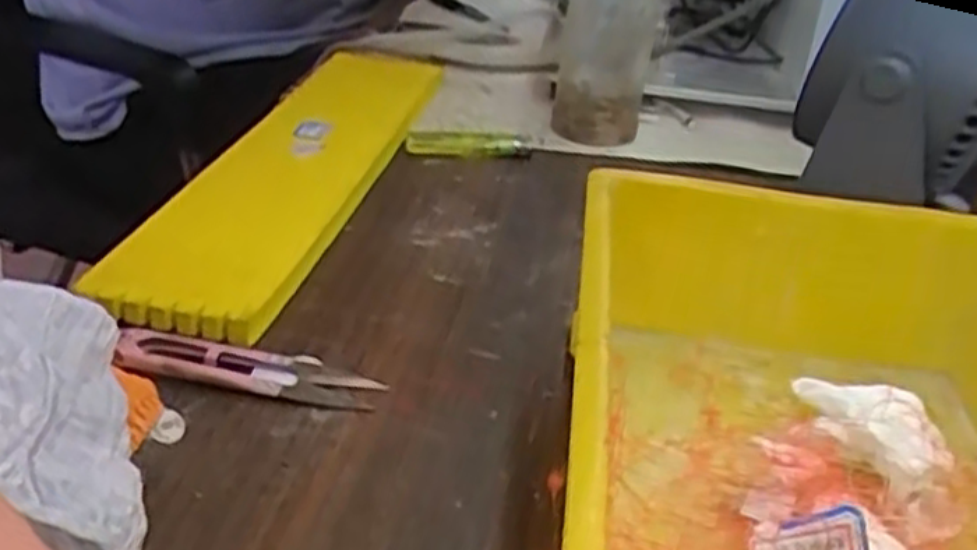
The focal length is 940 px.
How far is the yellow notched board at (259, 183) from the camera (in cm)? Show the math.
Edges: (145, 325), (439, 66)
Physical size ≈ 22.0 cm
Size in pixels = √((439 - 145)² + (325 - 66)²) = 392 px
Distance = focal length × physical size / size in pixels = 940 × 22.0 / 392 = 52.8 cm
